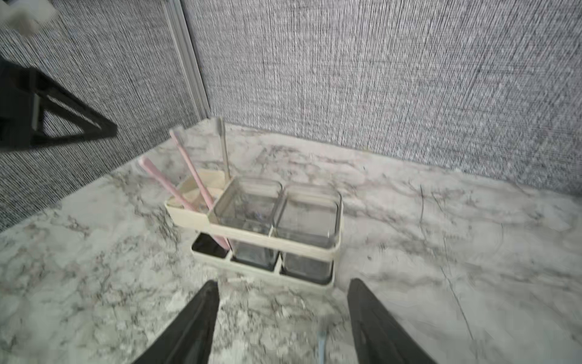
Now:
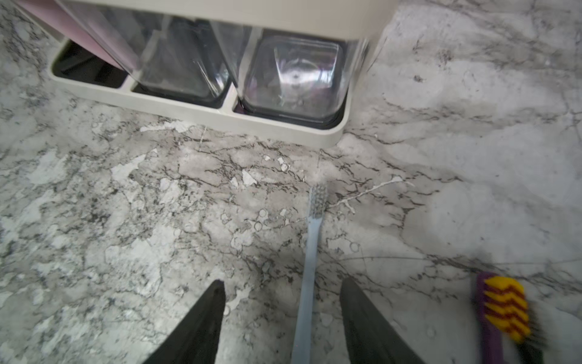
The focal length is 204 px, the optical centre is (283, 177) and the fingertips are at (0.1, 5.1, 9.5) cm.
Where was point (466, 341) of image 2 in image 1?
out of view
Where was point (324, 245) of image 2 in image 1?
[327, 356]
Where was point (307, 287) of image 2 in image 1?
out of view
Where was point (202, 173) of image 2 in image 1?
[260, 308]
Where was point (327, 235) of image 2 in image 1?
[329, 349]
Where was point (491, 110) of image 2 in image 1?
[408, 277]
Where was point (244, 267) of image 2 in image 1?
out of view
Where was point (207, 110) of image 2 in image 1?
[266, 273]
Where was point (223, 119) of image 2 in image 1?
[273, 278]
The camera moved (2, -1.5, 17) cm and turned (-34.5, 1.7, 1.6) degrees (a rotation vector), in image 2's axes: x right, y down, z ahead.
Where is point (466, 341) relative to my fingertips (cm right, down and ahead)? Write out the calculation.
Match in image 1: out of view, so can't triangulate
Depth ≈ 10.5 cm
Right of the camera ≈ 9.5 cm
Down from the camera ≈ 7.9 cm
Offset = (right, down, depth) - fingertips = (9.5, 7.9, 10.5) - (0.1, 5.1, 9.5) = (9.4, 2.8, 1.0) cm
Is that point where the fingertips would close? no
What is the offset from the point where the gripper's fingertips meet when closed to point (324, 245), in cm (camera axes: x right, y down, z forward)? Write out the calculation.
Match in image 1: (327, 356)
Lens distortion: small, but non-square pixels can throw off triangulation
Depth ≈ 12.3 cm
Right of the camera ≈ 2.5 cm
Down from the camera ≈ 3.9 cm
Offset = (right, down, depth) - fingertips = (2.5, 3.9, 12.3) - (0.1, 5.1, 9.5) = (2.4, -1.2, 2.8) cm
Is that point where the fingertips would close? no
